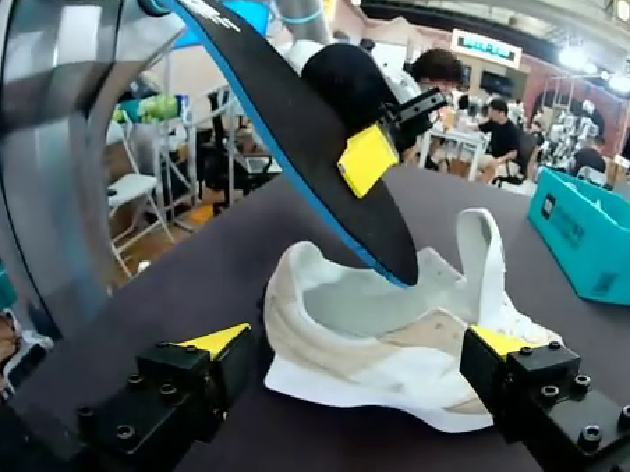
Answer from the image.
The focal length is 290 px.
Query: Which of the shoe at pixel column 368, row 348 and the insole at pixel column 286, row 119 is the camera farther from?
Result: shoe
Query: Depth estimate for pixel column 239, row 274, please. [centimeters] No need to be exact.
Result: 37
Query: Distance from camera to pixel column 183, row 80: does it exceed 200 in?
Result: no
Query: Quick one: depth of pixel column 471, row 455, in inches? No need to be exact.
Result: 6
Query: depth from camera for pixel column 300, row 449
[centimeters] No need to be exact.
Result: 18
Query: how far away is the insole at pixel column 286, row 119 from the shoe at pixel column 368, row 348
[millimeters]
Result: 143
